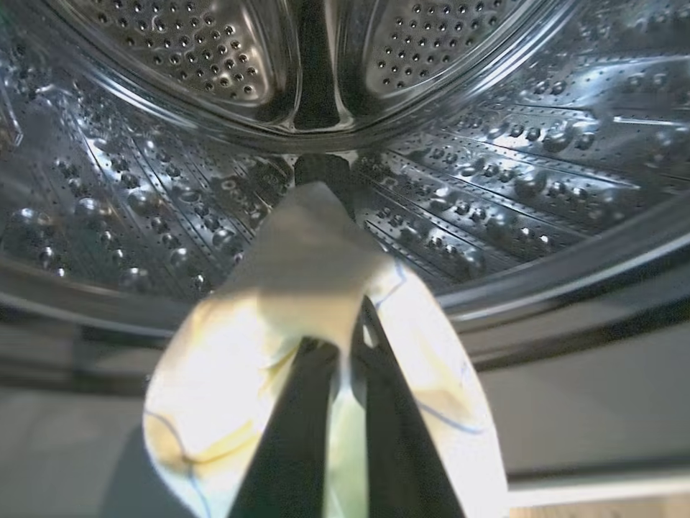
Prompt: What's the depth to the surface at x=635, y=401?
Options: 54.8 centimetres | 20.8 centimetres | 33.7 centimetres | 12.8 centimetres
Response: 12.8 centimetres

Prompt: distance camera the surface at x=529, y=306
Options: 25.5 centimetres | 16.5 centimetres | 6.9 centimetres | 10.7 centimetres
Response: 16.5 centimetres

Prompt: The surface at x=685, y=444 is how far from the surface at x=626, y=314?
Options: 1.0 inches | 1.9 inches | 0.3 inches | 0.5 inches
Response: 1.9 inches

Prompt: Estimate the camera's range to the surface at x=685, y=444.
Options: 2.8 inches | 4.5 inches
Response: 4.5 inches

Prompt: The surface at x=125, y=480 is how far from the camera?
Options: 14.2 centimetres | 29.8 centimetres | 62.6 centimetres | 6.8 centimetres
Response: 14.2 centimetres

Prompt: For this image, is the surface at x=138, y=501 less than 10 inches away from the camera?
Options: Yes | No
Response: Yes

